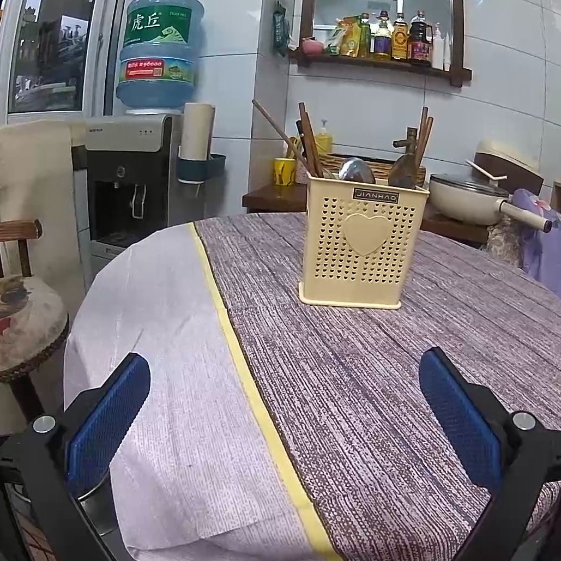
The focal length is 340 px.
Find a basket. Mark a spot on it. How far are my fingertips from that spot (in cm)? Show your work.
Where the fingertips would meet: at (282, 344), depth ≈ 13.1 cm
Basket: at (362, 229), depth ≈ 37.0 cm
Ahead = object depth - fingertip depth = 37.0 - 13.1 = 23.9 cm
Right of the fingertips ≈ 9.0 cm
Down from the fingertips ≈ -6.6 cm
Total distance = √(ahead² + right² + down²) = √(23.9² + 9.0² + (-6.6)²) = 26.4 cm
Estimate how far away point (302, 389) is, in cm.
26.5
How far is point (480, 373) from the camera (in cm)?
28.6
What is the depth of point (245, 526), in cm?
14.4
